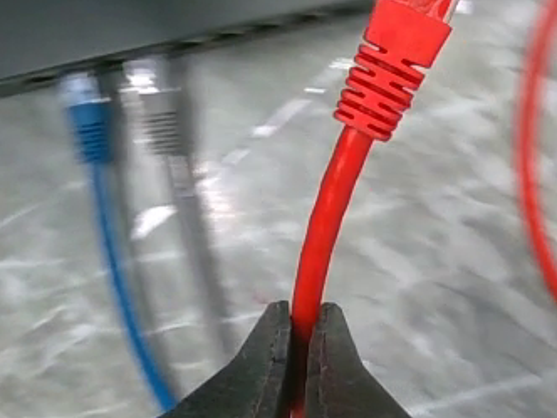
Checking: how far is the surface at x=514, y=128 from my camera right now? ~234 millimeters
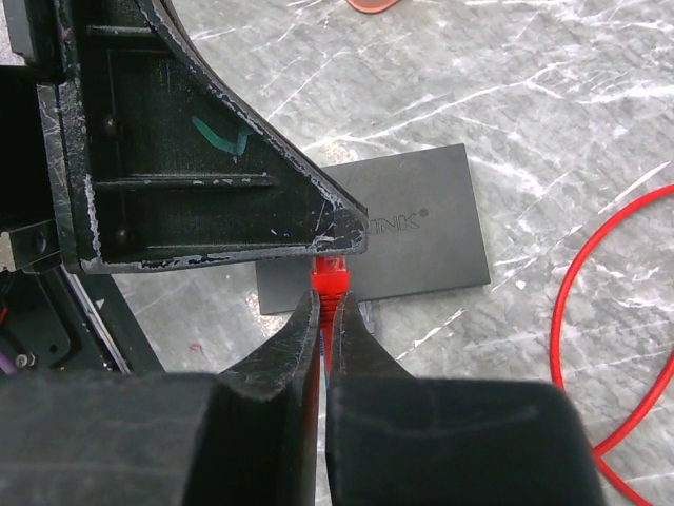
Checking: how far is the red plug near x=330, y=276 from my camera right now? ~146 millimeters
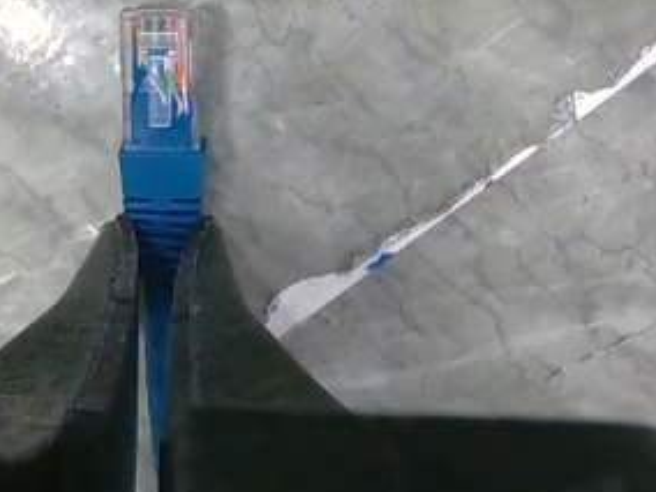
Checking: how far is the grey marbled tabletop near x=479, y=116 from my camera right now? ~148 millimeters
